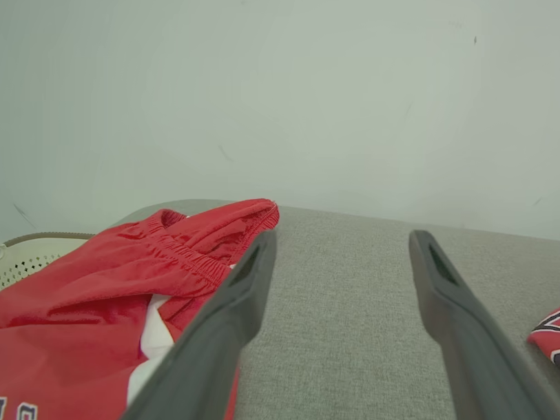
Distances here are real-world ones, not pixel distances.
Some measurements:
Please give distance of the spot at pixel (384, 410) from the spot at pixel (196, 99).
0.534 m
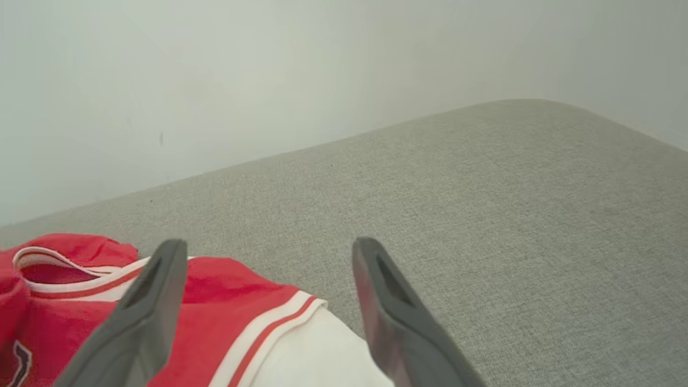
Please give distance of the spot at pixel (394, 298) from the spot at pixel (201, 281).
0.152 m
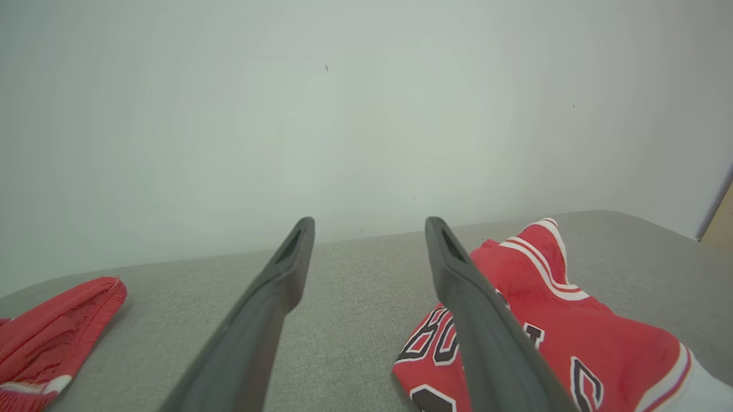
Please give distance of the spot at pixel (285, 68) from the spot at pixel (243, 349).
0.466 m
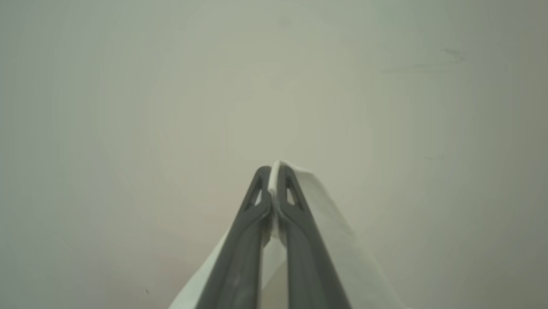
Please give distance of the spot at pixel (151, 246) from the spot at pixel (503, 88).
0.559 m
